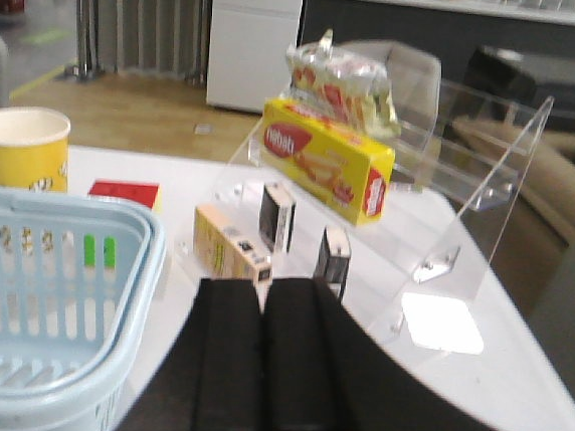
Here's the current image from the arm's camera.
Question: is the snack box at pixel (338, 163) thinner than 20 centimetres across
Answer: Yes

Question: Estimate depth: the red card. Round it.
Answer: Approx. 66 centimetres

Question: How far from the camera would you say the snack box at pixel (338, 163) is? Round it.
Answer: Approx. 54 centimetres

